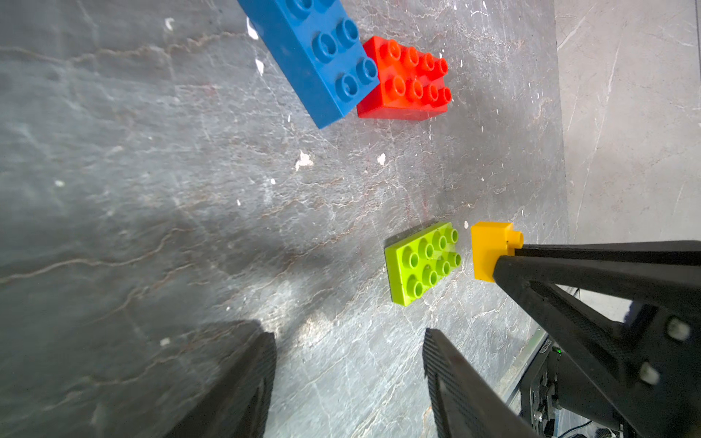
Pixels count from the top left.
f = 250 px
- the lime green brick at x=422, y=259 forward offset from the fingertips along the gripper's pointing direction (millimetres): 55
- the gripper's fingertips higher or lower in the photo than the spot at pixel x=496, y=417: higher
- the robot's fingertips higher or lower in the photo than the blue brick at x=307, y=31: lower
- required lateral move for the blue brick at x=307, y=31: left
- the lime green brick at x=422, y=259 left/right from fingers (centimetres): 4 right
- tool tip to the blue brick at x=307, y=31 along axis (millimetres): 50
